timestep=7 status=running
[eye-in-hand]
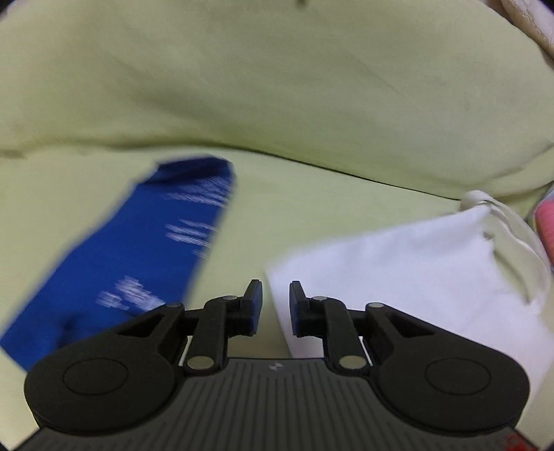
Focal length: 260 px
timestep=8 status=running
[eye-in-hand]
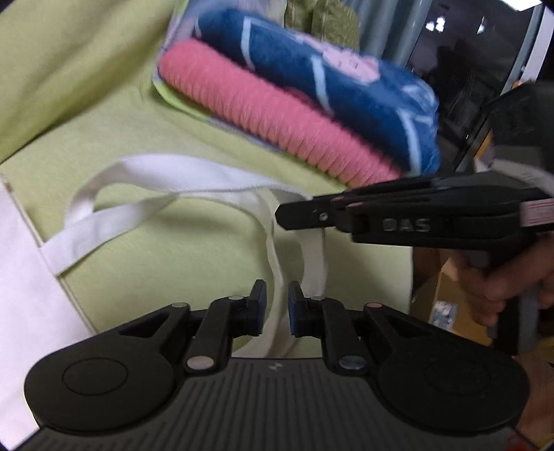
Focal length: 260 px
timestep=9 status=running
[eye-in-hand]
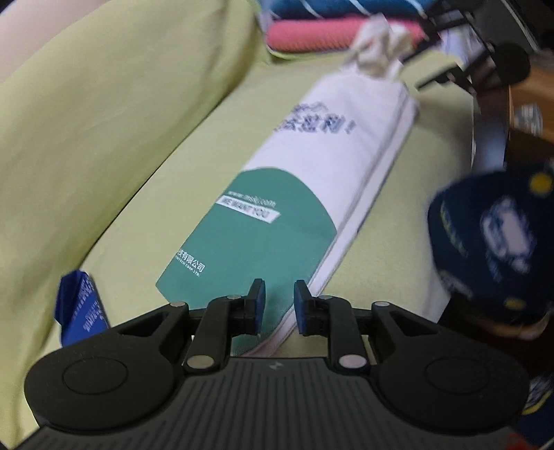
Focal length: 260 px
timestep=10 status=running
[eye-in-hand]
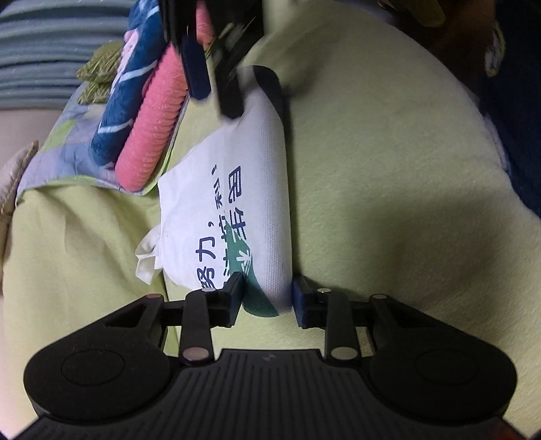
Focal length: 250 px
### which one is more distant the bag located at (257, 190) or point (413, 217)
The bag located at (257, 190)

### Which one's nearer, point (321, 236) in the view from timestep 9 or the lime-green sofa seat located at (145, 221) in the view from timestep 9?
Point (321, 236) in the view from timestep 9

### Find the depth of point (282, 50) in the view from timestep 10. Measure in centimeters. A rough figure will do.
About 21 centimeters

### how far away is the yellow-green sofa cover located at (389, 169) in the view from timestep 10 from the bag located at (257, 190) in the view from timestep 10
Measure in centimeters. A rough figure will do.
About 8 centimeters

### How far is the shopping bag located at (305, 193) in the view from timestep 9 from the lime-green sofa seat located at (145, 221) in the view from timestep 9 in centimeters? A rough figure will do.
About 32 centimeters

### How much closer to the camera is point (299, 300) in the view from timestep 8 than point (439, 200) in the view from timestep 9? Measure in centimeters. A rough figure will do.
13 centimeters

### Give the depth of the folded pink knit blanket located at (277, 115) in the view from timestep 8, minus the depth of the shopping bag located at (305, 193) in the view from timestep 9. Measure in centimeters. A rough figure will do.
10 centimeters

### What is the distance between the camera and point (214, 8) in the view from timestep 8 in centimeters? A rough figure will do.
About 35 centimeters

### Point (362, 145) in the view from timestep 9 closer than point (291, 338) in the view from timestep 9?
No

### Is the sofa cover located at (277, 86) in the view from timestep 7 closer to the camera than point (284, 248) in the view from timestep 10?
No

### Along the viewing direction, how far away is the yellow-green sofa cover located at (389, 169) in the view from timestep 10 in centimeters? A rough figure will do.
About 12 centimeters

